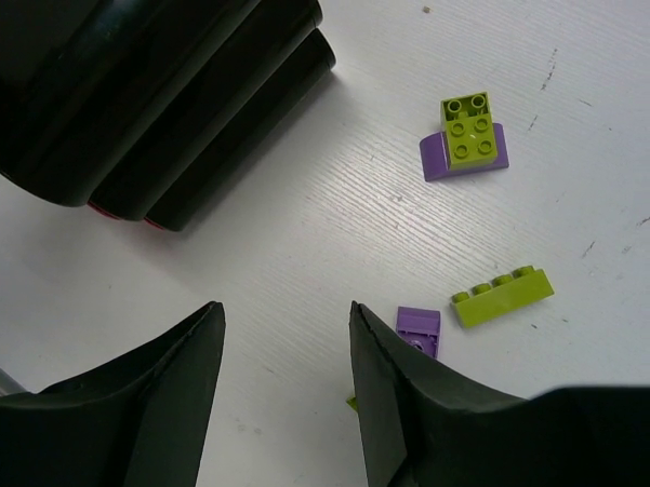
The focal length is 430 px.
If the yellow-green lego near <514, 291> were knocked straight sideways toward the farther of the photo's left and right edges, which edge would it head for, left or right?
Answer:
left
If the camera turned toward the purple brick near <432, 146> and badly overshot, from which edge of the view would the purple brick near <432, 146> leave, left or right?
Answer:
left
